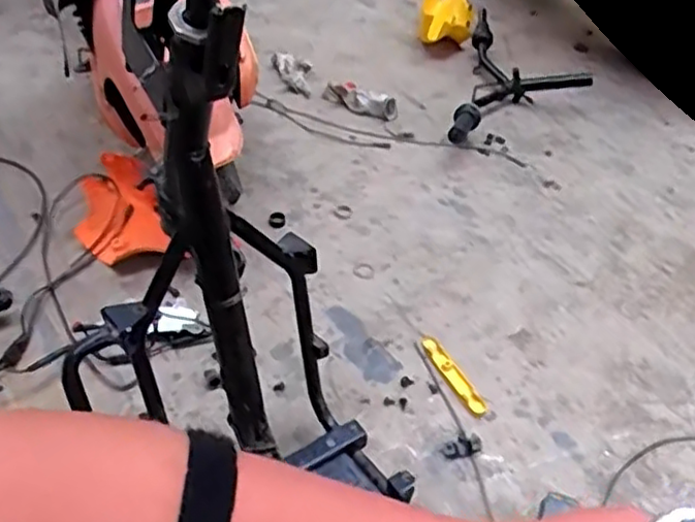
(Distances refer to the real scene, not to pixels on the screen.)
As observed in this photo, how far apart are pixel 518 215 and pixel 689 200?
35.8cm

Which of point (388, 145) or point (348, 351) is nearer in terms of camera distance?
point (348, 351)

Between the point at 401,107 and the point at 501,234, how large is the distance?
442 millimetres

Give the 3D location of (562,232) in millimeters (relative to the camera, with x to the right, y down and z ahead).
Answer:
(390, -52, 1279)

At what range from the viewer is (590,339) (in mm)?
1092

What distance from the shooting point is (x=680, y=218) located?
1.335 m

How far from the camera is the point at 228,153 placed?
103.4cm

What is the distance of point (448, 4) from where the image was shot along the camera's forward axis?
184.5 cm

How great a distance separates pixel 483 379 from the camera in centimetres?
102.5

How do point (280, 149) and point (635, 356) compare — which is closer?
point (635, 356)

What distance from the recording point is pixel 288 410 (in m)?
0.989

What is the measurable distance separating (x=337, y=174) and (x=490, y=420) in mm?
608

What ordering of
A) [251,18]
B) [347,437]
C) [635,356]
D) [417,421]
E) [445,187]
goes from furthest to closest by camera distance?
[251,18]
[445,187]
[635,356]
[417,421]
[347,437]

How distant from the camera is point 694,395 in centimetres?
102.0

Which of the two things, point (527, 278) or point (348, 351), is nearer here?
point (348, 351)

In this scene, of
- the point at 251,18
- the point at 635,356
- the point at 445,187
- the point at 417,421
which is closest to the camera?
the point at 417,421

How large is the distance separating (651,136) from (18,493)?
1575mm

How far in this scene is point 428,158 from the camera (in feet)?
4.739

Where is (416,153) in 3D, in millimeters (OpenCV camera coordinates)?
(143, -223, 1455)

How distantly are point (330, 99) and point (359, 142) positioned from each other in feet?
0.514

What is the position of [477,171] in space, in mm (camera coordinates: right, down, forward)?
(263, -181, 1425)

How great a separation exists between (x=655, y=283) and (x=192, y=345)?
0.770 metres

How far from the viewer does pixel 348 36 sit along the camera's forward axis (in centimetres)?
187.7
